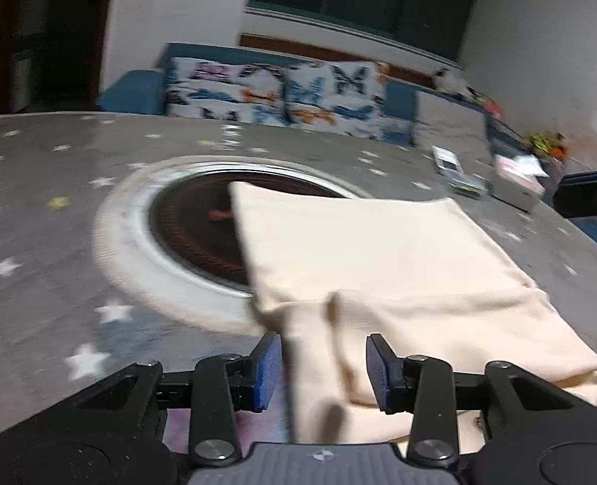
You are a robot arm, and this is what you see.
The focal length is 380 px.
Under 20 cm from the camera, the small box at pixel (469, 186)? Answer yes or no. no
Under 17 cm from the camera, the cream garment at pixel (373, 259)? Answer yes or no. no
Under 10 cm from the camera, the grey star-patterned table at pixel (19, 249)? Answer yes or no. no
